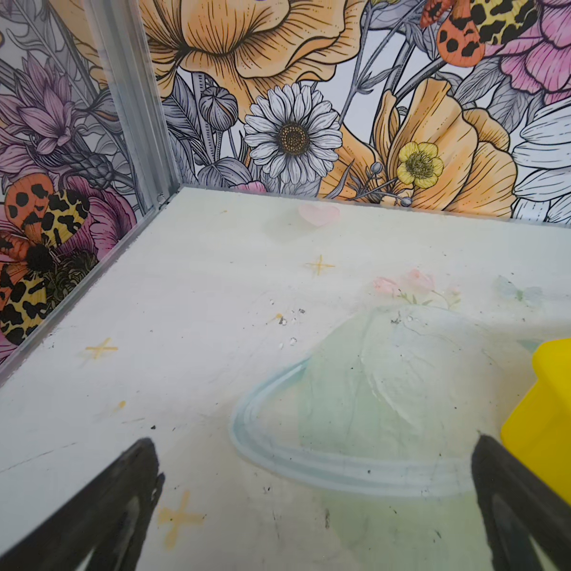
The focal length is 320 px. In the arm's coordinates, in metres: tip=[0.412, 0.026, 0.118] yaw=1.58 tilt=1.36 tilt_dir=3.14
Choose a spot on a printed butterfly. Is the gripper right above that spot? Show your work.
Printed butterfly: at (2, 286)
Where the gripper would land: (307, 562)
Offset right in the image ≈ -0.265 m
Offset up in the image ≈ 0.173 m
Image right, in the arm's axes = (cos(yaw), sin(yaw)) = (cos(1.58), sin(1.58)) = (-0.009, 1.000)
Image up, in the arm's axes = (-sin(yaw), cos(yaw)) = (-1.000, -0.009)
Move = offset right · image right + offset up · image up = -0.265 · (-0.009, 1.000) + 0.173 · (-1.000, -0.009) = (-0.171, -0.267) m
New position = tip + move = (0.412, 0.026) + (-0.171, -0.267) = (0.241, -0.241) m
Length of the move = √((-0.171)² + (-0.267)²) = 0.317 m
Lined up (within 0.02 m)? 0.317 ≥ 0.02, so no
